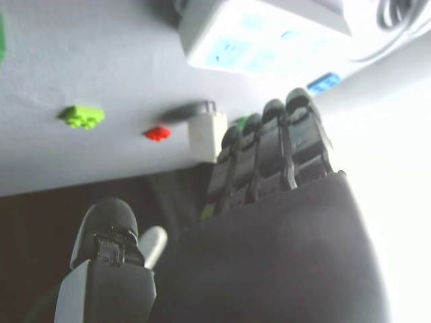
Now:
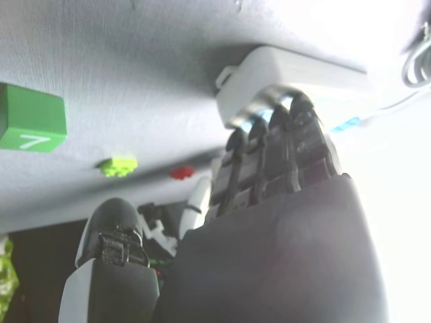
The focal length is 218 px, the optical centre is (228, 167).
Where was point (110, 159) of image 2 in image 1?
[73, 107]
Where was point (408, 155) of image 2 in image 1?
[384, 118]
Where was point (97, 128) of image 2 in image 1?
[50, 63]
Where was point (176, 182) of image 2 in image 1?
[152, 144]
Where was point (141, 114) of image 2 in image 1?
[98, 46]
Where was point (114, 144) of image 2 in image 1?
[74, 86]
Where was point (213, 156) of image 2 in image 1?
[190, 113]
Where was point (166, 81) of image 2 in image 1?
[119, 0]
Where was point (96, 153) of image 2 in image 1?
[56, 98]
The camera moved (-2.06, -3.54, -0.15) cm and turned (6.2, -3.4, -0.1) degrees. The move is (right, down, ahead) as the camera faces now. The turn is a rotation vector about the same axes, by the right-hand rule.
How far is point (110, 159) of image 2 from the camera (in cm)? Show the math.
Same point in image 1: (73, 107)
Lens distortion: small
With the camera's turn undone = (73, 107) rotated by (-6.2, 3.4, 0.1) degrees = (95, 133)
Shift in y = 133 - 159 = -26 px
Pixels from centre = 133 - 167 = -34 px
Depth = (focal length · move down - pixels from centre · move ahead) / shift = (218 · (-3.54) - (-34) · (-0.15)) / (-26) = (-771.72 - 5.1) / (-26) = -776.82 / (-26) = 29.9 cm
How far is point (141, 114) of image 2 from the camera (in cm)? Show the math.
Same point in image 1: (98, 46)
Lens distortion: small
With the camera's turn undone = (98, 46) rotated by (-6.2, 3.4, 0.1) degrees = (121, 78)
Shift in y = 78 - 114 = -36 px
Pixels from centre = 78 - 167 = -89 px
Depth = (focal length · move down - pixels from centre · move ahead) / shift = (218 · (-3.54) - (-89) · (-0.15)) / (-36) = (-771.72 - 13.35) / (-36) = -785.07 / (-36) = 21.8 cm
